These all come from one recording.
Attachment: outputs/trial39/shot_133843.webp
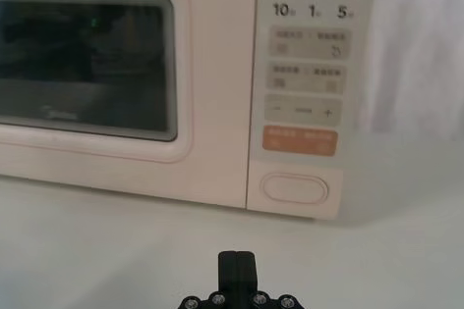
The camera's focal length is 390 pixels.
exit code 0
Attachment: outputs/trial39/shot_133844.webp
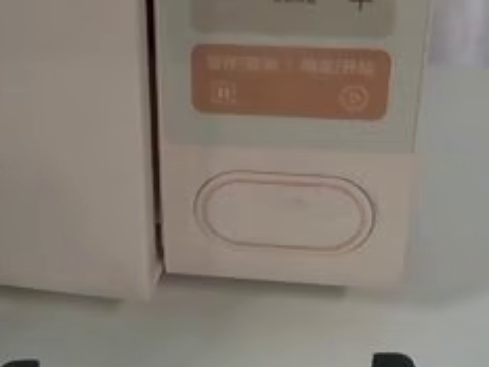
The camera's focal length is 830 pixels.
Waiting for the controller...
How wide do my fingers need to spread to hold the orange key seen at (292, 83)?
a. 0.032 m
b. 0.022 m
b. 0.022 m
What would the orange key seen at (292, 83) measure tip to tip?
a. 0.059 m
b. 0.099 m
a. 0.059 m
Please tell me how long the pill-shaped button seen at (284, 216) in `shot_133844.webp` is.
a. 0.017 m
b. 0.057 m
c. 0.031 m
b. 0.057 m
